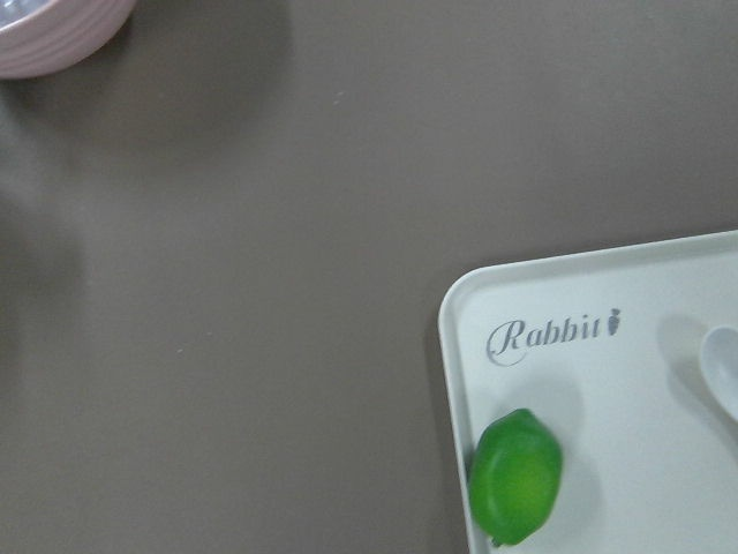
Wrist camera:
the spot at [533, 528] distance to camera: 28.9 cm
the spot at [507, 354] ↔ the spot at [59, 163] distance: 33.4 cm
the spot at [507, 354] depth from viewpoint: 34.2 cm
